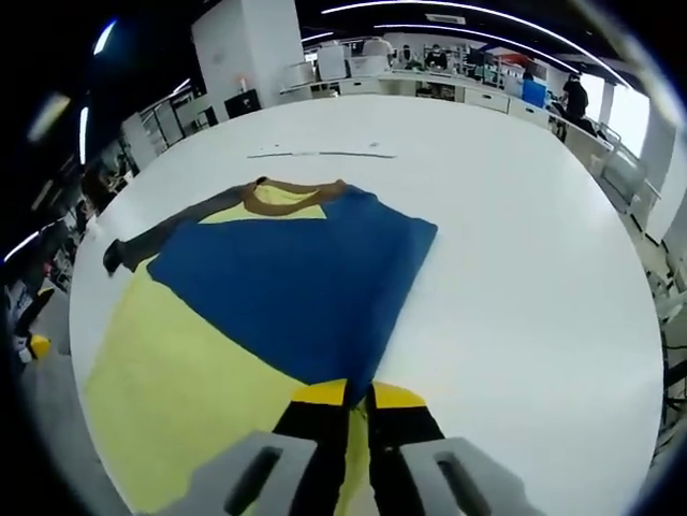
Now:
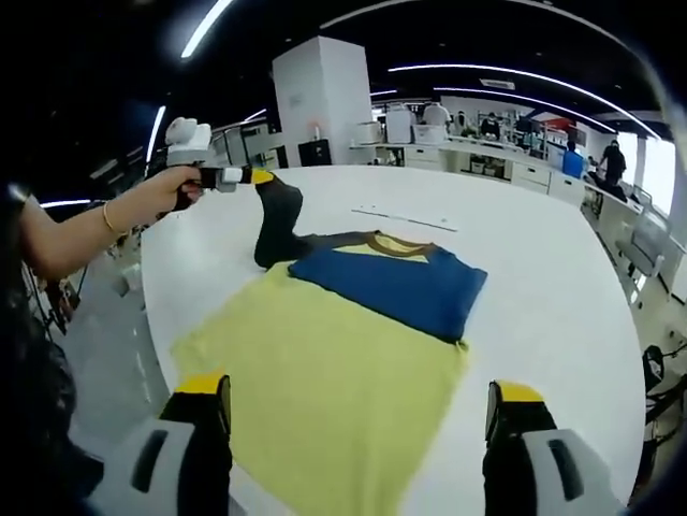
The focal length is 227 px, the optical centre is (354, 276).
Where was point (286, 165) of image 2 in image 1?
[216, 123]
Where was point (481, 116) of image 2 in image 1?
[427, 50]
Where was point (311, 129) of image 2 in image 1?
[237, 83]
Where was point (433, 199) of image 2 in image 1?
[360, 122]
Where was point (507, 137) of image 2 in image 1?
[456, 69]
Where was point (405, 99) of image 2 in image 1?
[343, 39]
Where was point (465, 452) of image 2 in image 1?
out of view
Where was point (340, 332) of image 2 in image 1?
[189, 380]
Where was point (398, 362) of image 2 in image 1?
hidden
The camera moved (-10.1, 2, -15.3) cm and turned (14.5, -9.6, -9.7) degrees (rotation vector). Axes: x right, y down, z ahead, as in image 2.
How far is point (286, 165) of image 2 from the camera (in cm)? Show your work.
Same point in image 1: (216, 123)
Lens distortion: too large to triangulate
Estimated depth ≈ 315.7 cm
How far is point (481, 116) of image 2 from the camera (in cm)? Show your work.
Same point in image 1: (427, 50)
Lens distortion: too large to triangulate
Estimated depth ≈ 428.9 cm
